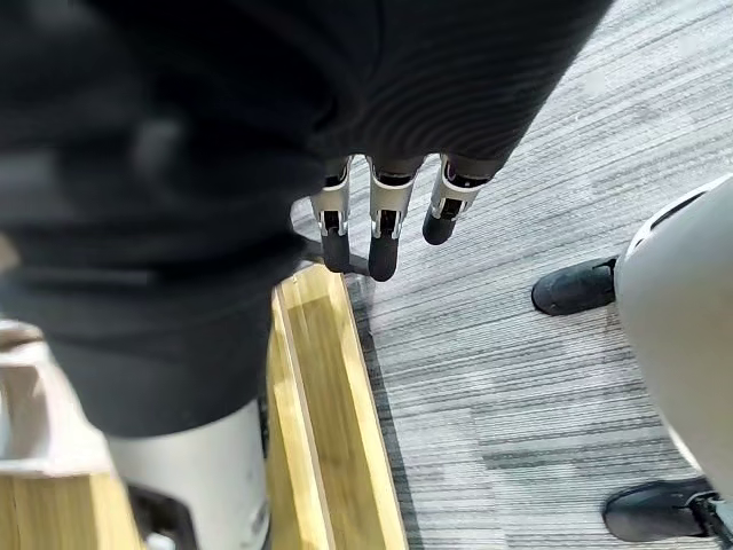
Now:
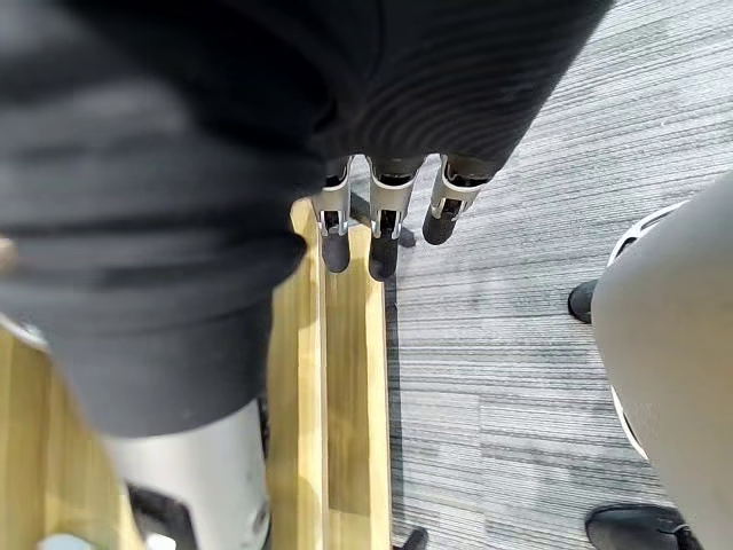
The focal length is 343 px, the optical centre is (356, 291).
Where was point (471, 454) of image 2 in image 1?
[476, 469]
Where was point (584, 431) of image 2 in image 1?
[578, 422]
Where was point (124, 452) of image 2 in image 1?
on the gripper
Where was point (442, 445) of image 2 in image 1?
[446, 466]
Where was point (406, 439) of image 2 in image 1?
[408, 468]
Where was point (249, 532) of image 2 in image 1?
on the gripper
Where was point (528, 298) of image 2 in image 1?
[494, 302]
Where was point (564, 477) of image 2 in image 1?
[571, 472]
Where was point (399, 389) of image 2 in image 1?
[390, 417]
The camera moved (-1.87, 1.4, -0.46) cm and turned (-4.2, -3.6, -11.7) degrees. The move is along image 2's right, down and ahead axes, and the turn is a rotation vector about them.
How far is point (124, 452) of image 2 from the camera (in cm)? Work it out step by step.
Same point in image 1: it moves with the camera, so can't triangulate
Depth ≈ 5.3 cm
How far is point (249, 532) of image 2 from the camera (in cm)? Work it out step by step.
Same point in image 1: it moves with the camera, so can't triangulate
Depth ≈ 6.6 cm
